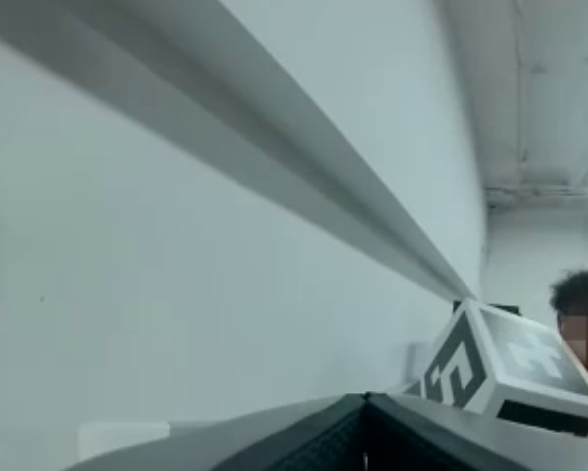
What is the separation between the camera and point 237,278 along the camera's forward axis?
68.1 cm

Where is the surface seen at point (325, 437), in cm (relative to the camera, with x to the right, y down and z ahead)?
(0.7, 5.9, 8.0)

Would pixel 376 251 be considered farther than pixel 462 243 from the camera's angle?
No

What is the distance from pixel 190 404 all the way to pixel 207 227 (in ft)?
1.13

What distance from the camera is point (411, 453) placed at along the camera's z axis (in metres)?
0.07

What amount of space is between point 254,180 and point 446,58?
6.069 feet

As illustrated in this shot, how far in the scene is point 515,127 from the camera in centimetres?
279.0

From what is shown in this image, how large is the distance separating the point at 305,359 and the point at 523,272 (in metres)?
4.38

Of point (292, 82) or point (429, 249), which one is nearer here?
point (292, 82)

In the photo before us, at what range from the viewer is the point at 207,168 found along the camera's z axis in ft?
2.02

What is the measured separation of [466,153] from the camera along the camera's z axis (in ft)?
7.91

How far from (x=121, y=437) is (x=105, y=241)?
11.73 inches

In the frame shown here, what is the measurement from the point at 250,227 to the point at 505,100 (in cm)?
316.1

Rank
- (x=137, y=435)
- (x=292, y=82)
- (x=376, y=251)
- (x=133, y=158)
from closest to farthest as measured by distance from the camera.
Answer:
(x=137, y=435) → (x=133, y=158) → (x=292, y=82) → (x=376, y=251)

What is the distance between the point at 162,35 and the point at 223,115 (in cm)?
19.8

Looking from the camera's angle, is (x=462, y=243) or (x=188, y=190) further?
(x=462, y=243)

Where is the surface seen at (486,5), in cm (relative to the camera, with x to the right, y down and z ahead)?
(136.4, -179.9, 171.2)

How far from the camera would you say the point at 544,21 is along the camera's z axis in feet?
5.45

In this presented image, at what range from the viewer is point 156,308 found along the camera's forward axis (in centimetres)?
52.5

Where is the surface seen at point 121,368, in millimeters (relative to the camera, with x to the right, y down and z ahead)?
(-284, 208, 465)

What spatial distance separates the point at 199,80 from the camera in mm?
586

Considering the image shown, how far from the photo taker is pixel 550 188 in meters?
3.53

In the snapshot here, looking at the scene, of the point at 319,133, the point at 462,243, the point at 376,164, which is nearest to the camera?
the point at 319,133
